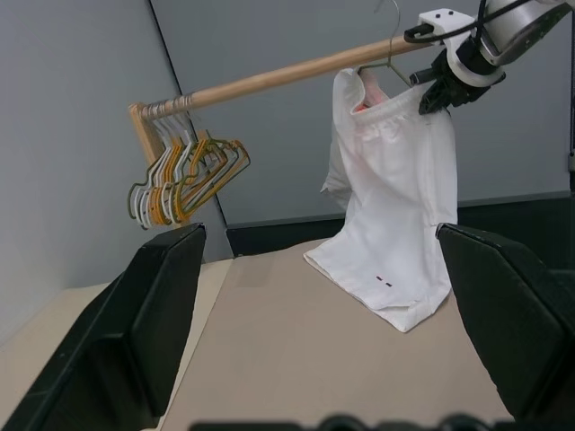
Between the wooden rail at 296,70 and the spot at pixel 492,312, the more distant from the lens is the wooden rail at 296,70.
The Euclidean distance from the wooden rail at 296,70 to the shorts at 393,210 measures 290 millimetres.
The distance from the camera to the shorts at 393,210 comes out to 590 millimetres.
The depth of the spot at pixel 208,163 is 737 millimetres.
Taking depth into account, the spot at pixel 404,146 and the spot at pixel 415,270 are 194 millimetres apart.
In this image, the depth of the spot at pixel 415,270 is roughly 498 millimetres.
